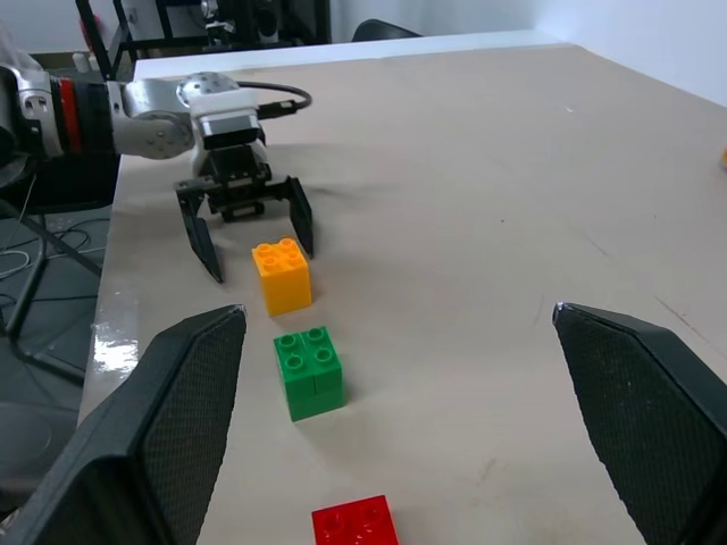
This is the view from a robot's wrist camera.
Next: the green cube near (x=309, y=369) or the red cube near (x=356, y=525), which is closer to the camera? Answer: the red cube
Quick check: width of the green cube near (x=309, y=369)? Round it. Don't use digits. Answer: three centimetres
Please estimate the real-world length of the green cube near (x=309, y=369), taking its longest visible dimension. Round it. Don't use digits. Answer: five centimetres
